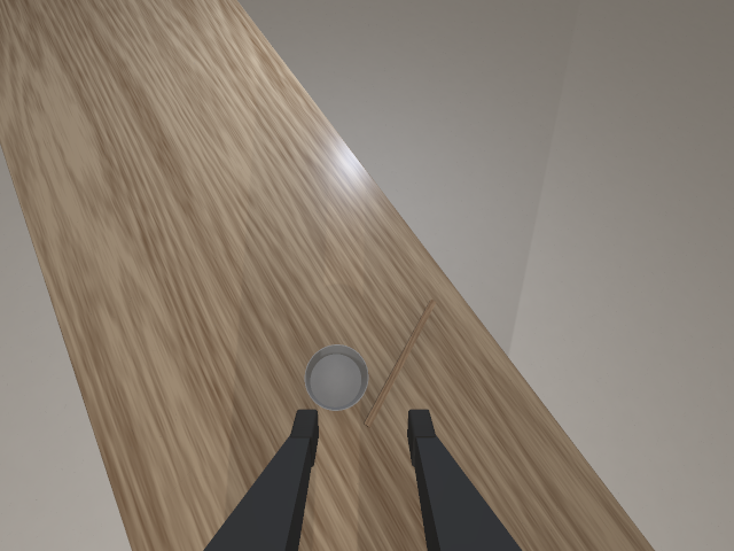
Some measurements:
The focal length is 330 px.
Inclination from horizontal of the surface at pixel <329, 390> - 0 deg
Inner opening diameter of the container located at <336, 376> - 80 millimetres
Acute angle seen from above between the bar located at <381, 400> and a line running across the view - 59 deg
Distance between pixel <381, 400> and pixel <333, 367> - 80 millimetres
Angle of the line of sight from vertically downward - 25 deg
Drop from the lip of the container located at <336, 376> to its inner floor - 38 millimetres
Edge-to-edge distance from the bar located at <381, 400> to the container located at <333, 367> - 23 millimetres
